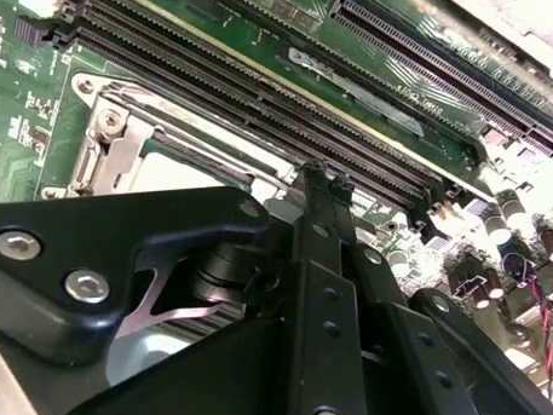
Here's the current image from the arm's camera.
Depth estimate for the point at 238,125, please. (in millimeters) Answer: 168
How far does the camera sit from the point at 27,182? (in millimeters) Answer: 196
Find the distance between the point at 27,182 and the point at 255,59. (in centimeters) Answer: 12.3
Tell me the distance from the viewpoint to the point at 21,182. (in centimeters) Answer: 19.6
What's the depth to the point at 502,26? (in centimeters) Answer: 7.7
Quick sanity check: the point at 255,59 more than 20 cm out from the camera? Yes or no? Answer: No.
